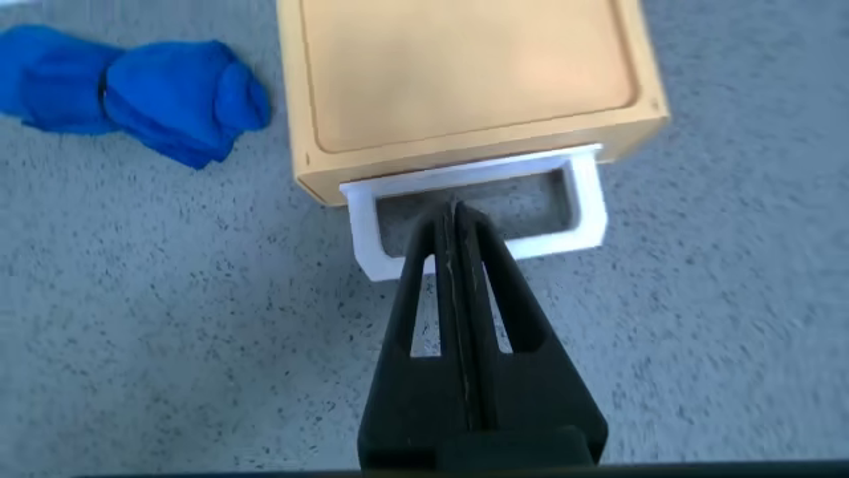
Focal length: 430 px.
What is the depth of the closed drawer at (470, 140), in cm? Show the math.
Physical size ~ 19.2 cm
Endpoints: (291, 140), (641, 140)
Size in the image = 641 - 291 = 350 px
Distance = focal length * physical size / size in the image = 430 * 19.2 / 350 = 23.6 cm
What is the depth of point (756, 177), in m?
0.286
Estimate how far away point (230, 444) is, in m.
0.273
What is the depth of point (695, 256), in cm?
27.9
